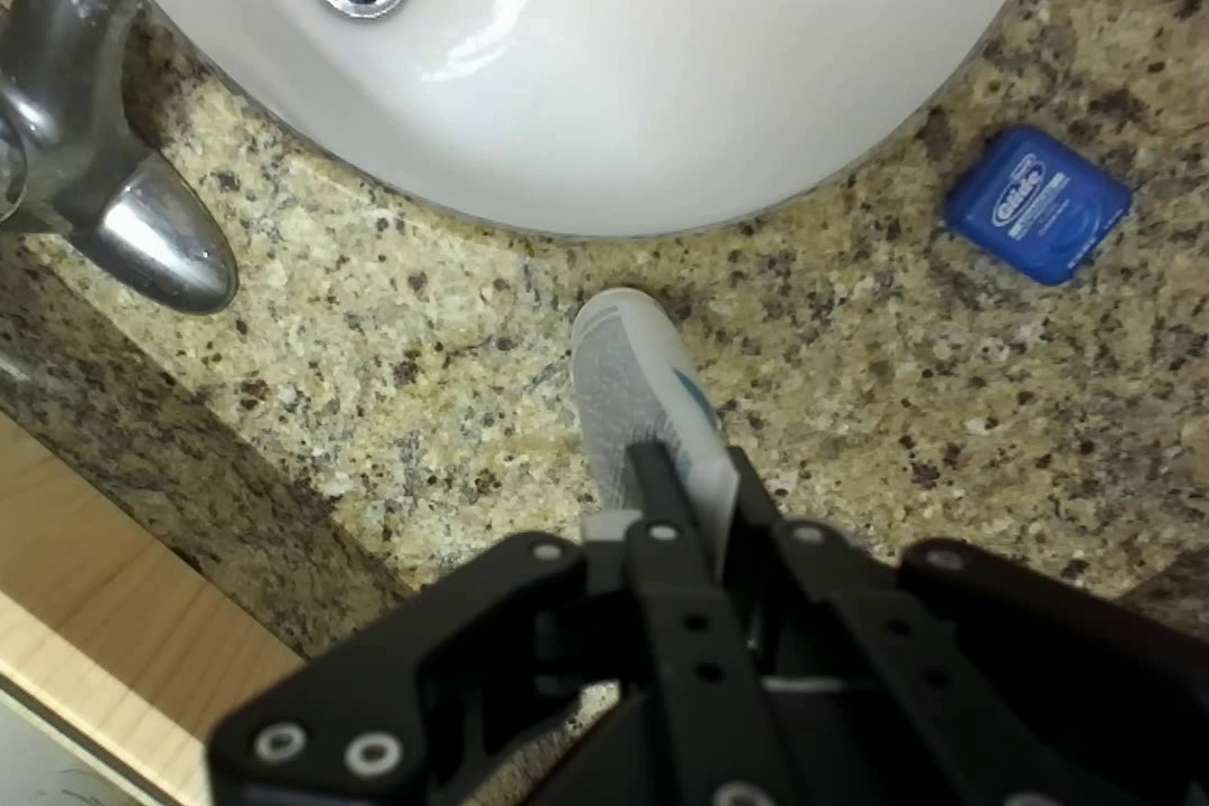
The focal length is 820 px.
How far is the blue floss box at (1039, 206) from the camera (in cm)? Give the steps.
True size ~ 4.9 cm
Edges: (978, 165), (1096, 245)
Apparent size = sqrt((1096 - 978)**2 + (245 - 165)**2) = 143 px
Depth = focal length * true size / apparent size = 820 * 4.9 / 143 = 28.1 cm
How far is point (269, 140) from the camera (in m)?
0.315
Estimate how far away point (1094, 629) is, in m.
0.103
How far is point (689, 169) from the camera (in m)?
0.307
